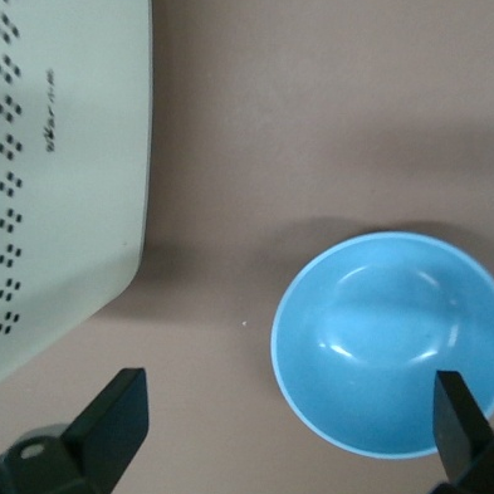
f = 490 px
What's the left-right separation from the fingertips to the blue bowl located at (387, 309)? (in cm) 5.2 centimetres to the right
Would the blue bowl remain out ahead of the end effector after it moves 6.4 centimetres forward? Yes
